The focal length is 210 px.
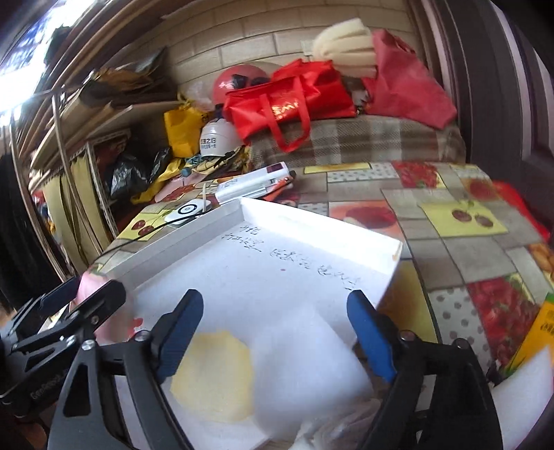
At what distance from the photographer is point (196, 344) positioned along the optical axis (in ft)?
0.425

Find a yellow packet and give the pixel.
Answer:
[540,336]

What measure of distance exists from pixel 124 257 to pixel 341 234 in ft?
1.136

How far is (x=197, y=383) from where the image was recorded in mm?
109

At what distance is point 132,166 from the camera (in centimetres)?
76.2

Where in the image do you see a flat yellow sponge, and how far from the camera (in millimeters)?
(211, 377), 112 millimeters

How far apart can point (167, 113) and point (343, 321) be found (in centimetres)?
87.0

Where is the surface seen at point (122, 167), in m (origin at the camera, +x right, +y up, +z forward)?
(-0.696, 0.309, 0.760)

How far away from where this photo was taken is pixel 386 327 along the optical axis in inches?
2.93

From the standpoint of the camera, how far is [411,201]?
0.309m

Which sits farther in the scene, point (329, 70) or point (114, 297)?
point (329, 70)

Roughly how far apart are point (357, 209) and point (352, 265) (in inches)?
5.34

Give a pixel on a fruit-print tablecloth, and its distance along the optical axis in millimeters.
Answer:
[450,221], 242 millimeters

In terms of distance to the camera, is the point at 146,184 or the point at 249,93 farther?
the point at 146,184

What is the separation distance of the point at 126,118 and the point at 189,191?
551mm

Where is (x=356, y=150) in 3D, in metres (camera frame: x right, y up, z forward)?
(0.244, 0.252, 0.576)

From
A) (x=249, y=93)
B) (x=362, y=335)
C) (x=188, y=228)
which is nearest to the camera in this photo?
(x=362, y=335)

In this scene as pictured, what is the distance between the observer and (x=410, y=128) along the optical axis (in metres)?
0.473

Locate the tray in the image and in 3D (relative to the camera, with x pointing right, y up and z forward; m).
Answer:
[312,221], at (0.043, 0.015, 0.244)

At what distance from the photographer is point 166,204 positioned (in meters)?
0.477

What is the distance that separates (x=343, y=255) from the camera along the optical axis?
0.228 metres
